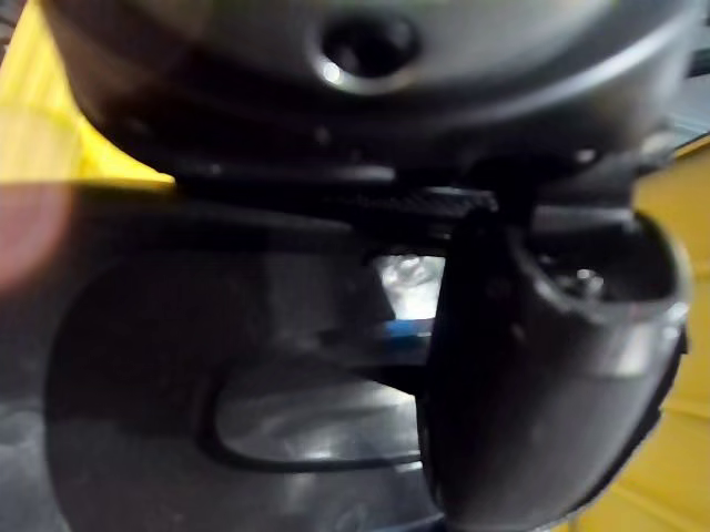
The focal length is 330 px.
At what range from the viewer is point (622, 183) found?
52 millimetres

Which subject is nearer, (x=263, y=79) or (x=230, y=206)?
(x=263, y=79)

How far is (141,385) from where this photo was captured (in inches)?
3.23

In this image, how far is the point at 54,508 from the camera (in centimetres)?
8.1

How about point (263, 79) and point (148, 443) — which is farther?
point (148, 443)

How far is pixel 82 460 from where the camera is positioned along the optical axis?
8.1cm

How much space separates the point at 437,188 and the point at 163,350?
0.07 m

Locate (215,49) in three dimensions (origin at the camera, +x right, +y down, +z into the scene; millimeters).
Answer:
(-19, -29, 40)

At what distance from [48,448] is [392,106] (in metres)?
0.11

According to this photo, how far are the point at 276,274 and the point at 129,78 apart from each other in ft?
0.15

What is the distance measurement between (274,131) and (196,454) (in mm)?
88

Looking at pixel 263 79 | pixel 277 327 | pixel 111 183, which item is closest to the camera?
pixel 263 79

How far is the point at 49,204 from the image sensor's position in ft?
0.21

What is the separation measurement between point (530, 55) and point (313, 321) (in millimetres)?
72

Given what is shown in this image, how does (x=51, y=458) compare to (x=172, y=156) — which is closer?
(x=172, y=156)

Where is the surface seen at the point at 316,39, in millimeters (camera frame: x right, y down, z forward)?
(-6, -29, 39)

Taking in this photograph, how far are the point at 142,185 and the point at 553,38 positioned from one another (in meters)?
0.08

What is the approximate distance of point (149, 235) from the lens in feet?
0.23

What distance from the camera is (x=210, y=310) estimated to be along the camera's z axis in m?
0.08

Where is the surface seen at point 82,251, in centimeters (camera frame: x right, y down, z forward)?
(-6.0, -0.7, 6.9)

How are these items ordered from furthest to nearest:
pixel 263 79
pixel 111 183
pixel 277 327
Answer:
pixel 277 327 > pixel 111 183 > pixel 263 79

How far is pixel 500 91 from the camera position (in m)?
0.04

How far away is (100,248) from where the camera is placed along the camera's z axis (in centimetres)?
7.0
